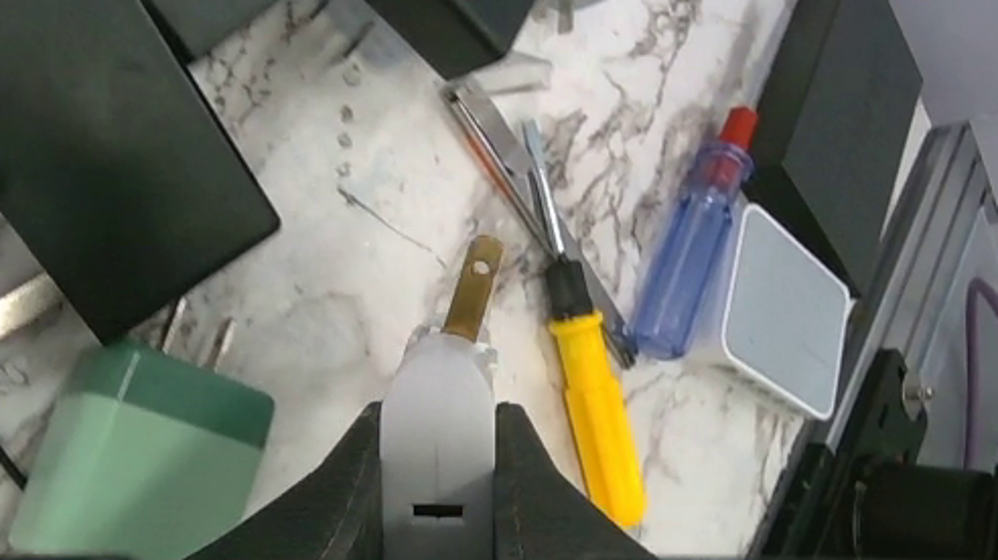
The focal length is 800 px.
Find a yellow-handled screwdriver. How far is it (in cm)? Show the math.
Pixel: (595, 406)
Edge pixels: (550, 331), (601, 319)
Size in the image = sqrt((601 - 550)**2 + (331 - 319)**2) = 52 px
Real size ~ 1.9 cm
Distance = focal length * real size / size in the image = 800 * 1.9 / 52 = 29.2 cm
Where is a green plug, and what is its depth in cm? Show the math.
Pixel: (155, 441)
Edge pixels: (56, 412), (251, 479)
Size in the image = sqrt((251 - 56)**2 + (479 - 412)**2) = 206 px
Real size ~ 4.2 cm
Distance = focal length * real size / size in the image = 800 * 4.2 / 206 = 16.3 cm
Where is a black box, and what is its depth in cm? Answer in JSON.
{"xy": [844, 86], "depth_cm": 38.8}
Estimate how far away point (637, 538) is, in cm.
31.3
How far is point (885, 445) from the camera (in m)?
0.450
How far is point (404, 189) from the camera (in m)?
0.241
